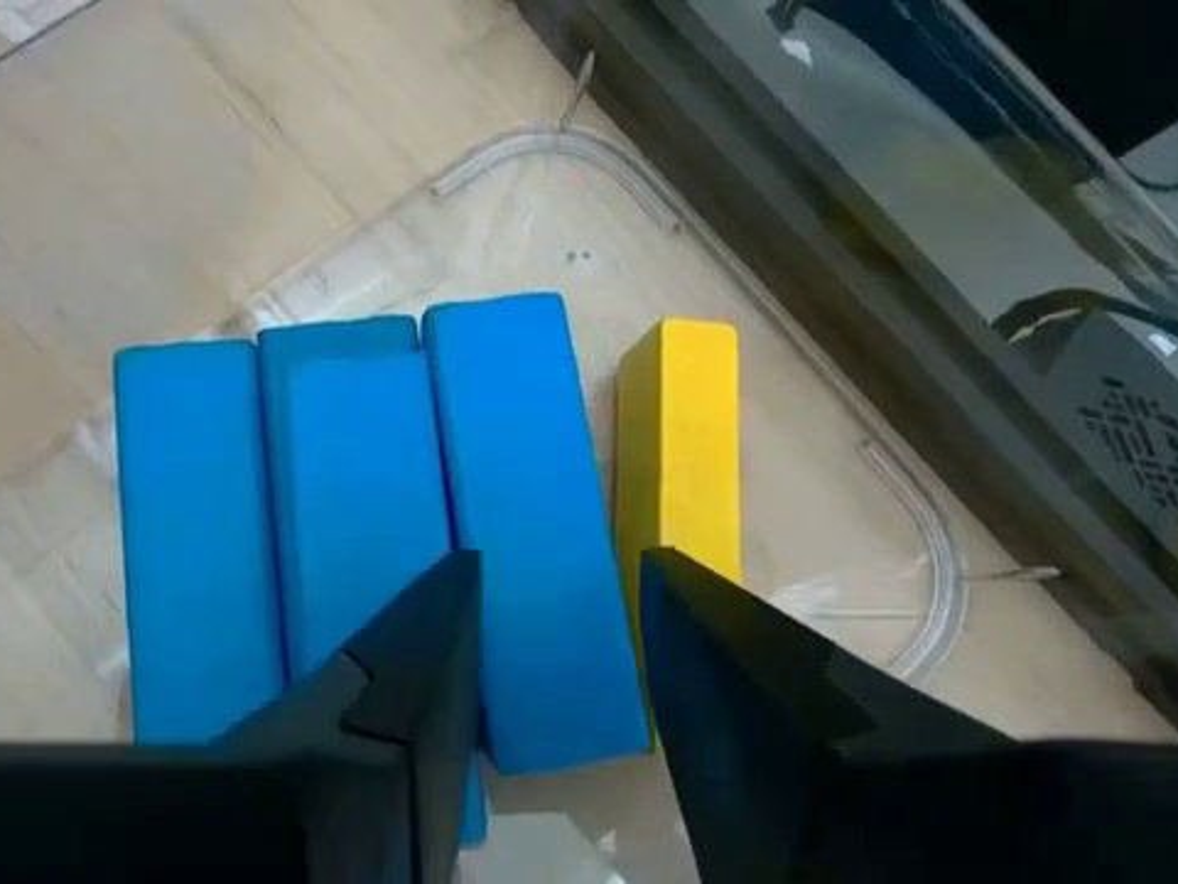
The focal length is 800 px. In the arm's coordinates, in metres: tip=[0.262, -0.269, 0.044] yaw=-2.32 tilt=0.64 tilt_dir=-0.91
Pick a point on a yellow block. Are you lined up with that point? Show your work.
Yellow block: at (676, 467)
Spot straight below the gripper: (541, 592)
Error right in the picture ≈ 0.026 m
Error up in the picture ≈ 0.023 m
Picture right, in the arm's axes = (cos(yaw), sin(yaw)) = (cos(-2.32), sin(-2.32)) = (-0.681, -0.732)
Picture up, in the arm's axes = (-sin(yaw), cos(yaw)) = (0.732, -0.681)
Move = error right * picture right + error up * picture up = 0.026 * (-0.681, -0.732) + 0.023 * (0.732, -0.681) = (-0.001, -0.035) m
Target = tip + move = (0.262, -0.269) + (-0.001, -0.035) = (0.261, -0.304) m
Length of the move = sqrt((-0.001)^2 + (-0.035)^2) = 0.035 m
Lined up (within 0.02 m)? 0.035 >= 0.02, so no
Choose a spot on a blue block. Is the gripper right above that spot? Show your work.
Blue block: at (528, 494)
Spot straight below the gripper: (541, 592)
Error right in the picture ≈ -0.002 m
Error up in the picture ≈ 0.016 m
Picture right, in the arm's axes = (cos(yaw), sin(yaw)) = (cos(-2.32), sin(-2.32)) = (-0.681, -0.732)
Picture up, in the arm's axes = (-sin(yaw), cos(yaw)) = (0.732, -0.681)
Move = error right * picture right + error up * picture up = -0.002 * (-0.681, -0.732) + 0.016 * (0.732, -0.681) = (0.013, -0.009) m
Target = tip + move = (0.262, -0.269) + (0.013, -0.009) = (0.275, -0.278) m
Length of the move = sqrt(0.013^2 + (-0.009)^2) = 0.016 m
Lined up (within 0.02 m)? 0.016 < 0.02, so yes
